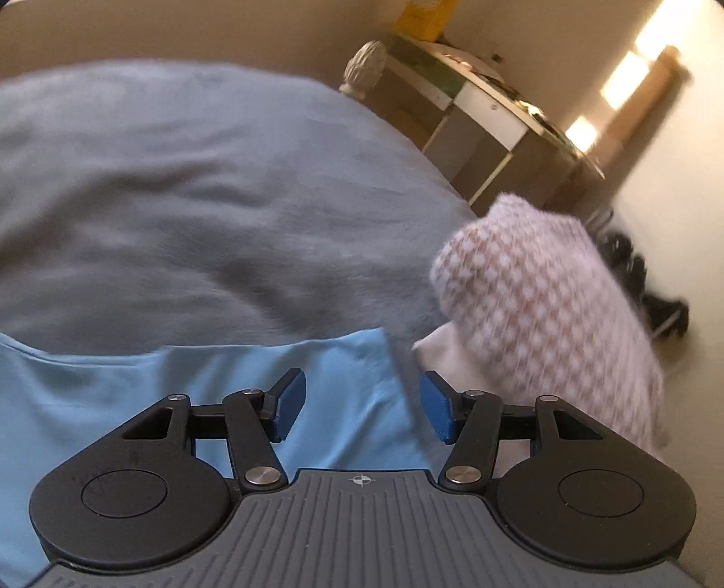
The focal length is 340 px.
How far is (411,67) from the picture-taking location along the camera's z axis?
1.052 meters

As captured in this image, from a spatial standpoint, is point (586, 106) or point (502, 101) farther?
point (586, 106)

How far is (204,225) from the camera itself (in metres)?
0.259

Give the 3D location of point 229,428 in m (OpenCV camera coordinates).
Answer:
(-0.033, 0.032, 0.076)

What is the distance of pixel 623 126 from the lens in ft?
2.729

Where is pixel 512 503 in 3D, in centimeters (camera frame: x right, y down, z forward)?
(2.7, 3.7, 5.0)

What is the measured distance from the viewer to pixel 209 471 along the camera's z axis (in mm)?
59

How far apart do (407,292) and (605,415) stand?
210mm

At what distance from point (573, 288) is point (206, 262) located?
0.870 ft

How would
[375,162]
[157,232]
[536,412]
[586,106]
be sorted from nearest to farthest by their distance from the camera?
1. [536,412]
2. [157,232]
3. [375,162]
4. [586,106]

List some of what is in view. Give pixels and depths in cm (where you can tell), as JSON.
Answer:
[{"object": "folded fluffy white-and-brown checked blanket", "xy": [543, 316], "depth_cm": 19.1}, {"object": "desk", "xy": [488, 108], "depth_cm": 87.9}, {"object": "light blue T-shirt", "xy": [226, 384]}, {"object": "grey bed cover", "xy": [203, 203], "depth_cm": 27.3}]

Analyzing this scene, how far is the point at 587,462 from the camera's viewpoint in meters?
0.056

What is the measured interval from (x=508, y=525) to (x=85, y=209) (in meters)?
0.326

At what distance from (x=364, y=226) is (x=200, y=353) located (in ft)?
0.731

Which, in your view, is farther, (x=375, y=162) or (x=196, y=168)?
(x=375, y=162)

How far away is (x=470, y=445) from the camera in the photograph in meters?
0.070

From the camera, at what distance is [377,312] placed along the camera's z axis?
0.290m

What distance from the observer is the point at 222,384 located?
194 mm
